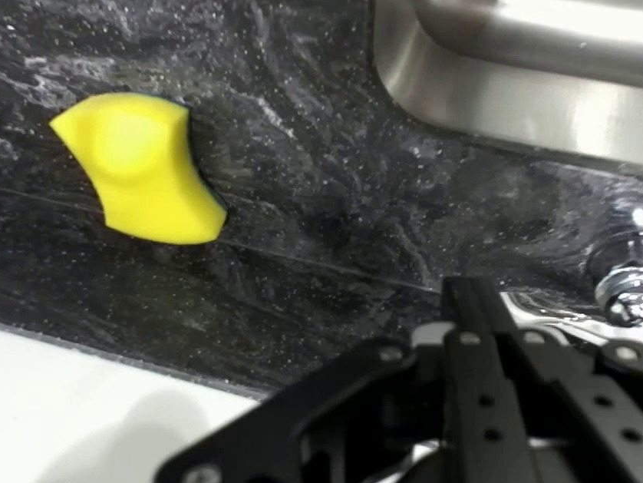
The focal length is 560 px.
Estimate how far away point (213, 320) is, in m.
0.352
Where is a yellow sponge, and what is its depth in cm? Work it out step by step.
Location: (144, 170)
Endpoints: (105, 93), (190, 244)
Size in the image = sqrt((190 - 105)^2 + (244 - 93)^2) = 173 px
Actual size: about 10.0 cm
Depth = focal length * actual size / size in the image = 560 * 10.0 / 173 = 32.4 cm
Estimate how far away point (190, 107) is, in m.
0.318
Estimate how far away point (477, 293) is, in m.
0.154
